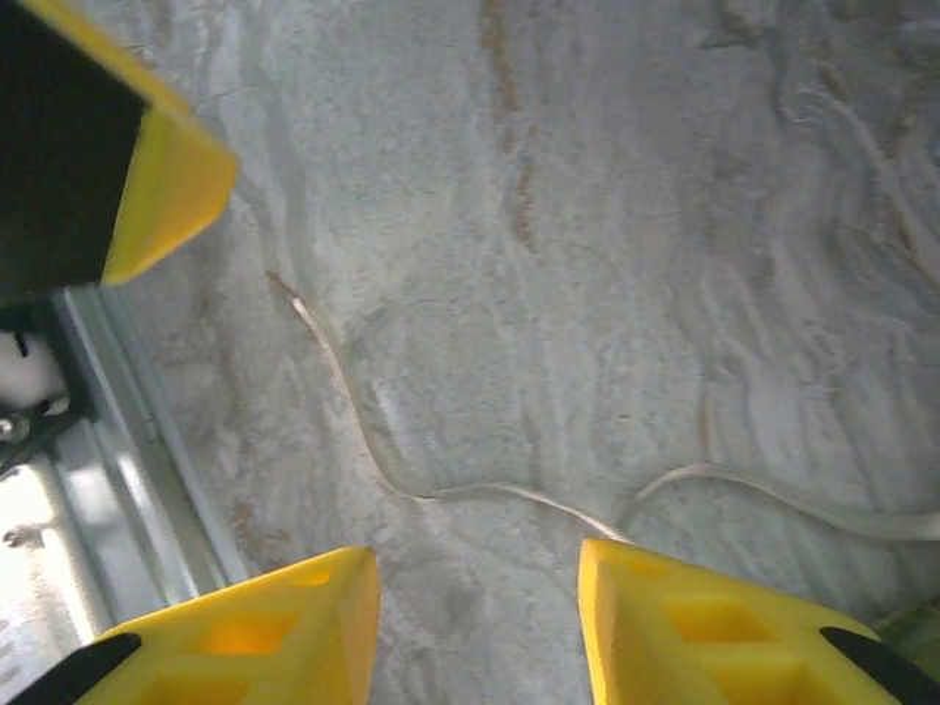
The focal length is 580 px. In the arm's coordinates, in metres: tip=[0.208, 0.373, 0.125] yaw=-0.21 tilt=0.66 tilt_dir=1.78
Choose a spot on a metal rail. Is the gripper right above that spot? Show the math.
Metal rail: pixel (125, 426)
Spot straight below the gripper: (570, 502)
Offset right in the picture ≈ -0.197 m
Offset up in the picture ≈ 0.030 m
Picture right, in the arm's axes = (cos(yaw), sin(yaw)) = (cos(-0.21), sin(-0.21)) = (0.978, -0.208)
Picture up, in the arm's axes = (-sin(yaw), cos(yaw)) = (0.208, 0.978)
Move = offset right · picture right + offset up · picture up = -0.197 · (0.978, -0.208) + 0.030 · (0.208, 0.978) = (-0.186, 0.070) m
New position = tip + move = (0.208, 0.373) + (-0.186, 0.070) = (0.022, 0.443) m
Distance to move = √((-0.186)² + 0.070²) = 0.199 m
Lined up (within 0.02 m)? 0.199 ≥ 0.02, so no
